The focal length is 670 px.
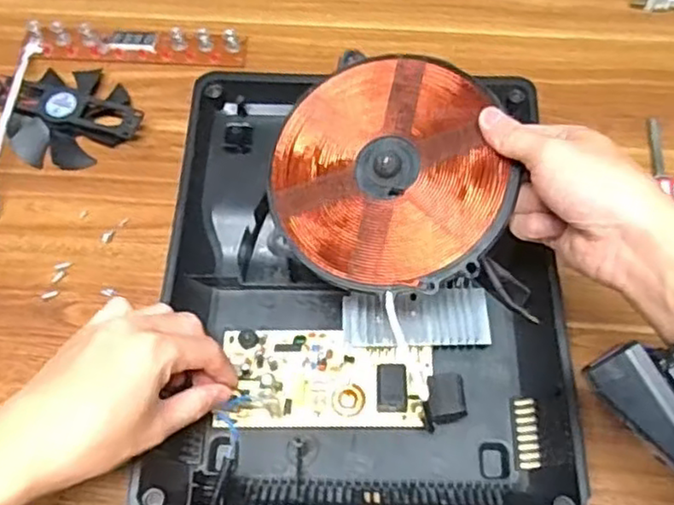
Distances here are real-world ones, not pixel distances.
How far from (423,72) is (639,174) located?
162mm

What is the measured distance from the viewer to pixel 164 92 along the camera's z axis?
0.619 m

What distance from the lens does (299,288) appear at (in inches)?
19.65

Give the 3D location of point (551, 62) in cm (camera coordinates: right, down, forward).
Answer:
(20.0, -17.7, 62.4)

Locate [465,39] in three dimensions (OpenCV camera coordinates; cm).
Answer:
(12.4, -20.5, 64.8)

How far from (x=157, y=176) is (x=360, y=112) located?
0.709 ft

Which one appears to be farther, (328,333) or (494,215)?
(328,333)

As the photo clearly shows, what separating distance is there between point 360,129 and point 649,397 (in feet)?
0.770

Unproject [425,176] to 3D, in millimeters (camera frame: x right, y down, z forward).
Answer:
(56, -48, 421)

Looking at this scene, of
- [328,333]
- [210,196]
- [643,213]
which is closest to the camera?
[643,213]

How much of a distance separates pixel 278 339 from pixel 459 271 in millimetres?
144

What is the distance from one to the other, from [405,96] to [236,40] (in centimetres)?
26.3

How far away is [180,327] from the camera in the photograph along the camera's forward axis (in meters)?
0.408

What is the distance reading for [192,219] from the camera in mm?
515

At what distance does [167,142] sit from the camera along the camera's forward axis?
59.5 cm

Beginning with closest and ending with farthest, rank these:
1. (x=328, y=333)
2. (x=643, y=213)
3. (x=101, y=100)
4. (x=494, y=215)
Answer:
(x=643, y=213)
(x=494, y=215)
(x=328, y=333)
(x=101, y=100)

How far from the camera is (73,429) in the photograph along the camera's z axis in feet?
1.138

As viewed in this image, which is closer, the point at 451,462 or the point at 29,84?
the point at 451,462

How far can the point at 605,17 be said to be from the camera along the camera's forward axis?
670 millimetres

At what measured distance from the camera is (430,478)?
44.0cm

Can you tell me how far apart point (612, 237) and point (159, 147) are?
1.297 feet

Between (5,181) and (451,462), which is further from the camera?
(5,181)

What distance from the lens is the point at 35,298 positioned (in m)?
0.524
